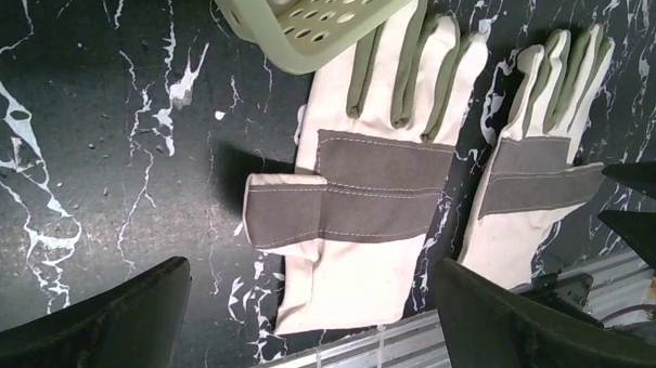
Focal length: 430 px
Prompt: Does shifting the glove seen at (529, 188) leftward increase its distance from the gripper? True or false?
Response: false

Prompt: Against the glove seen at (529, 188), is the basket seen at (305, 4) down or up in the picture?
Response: up

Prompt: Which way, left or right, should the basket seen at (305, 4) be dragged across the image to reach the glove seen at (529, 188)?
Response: right

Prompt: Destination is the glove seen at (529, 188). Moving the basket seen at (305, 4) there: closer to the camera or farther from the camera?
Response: farther

